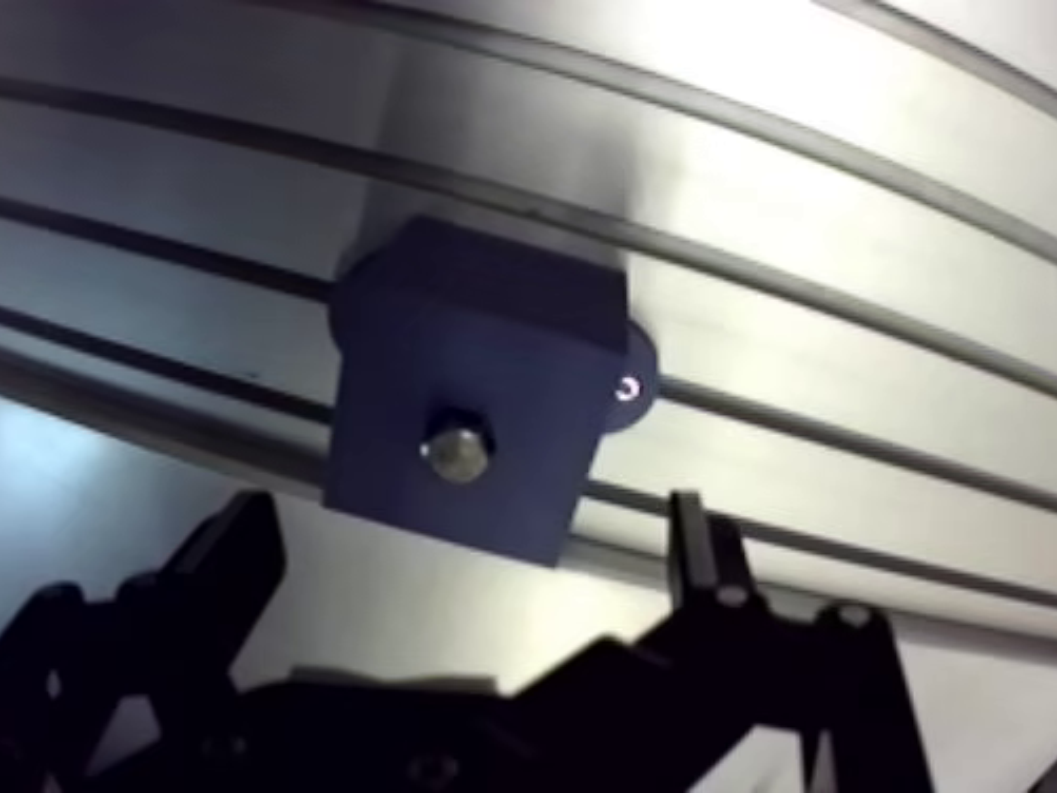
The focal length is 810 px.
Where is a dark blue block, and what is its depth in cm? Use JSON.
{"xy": [477, 317], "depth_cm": 20.5}
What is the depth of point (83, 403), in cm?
29.0
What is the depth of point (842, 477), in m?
0.309
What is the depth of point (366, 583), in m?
0.323
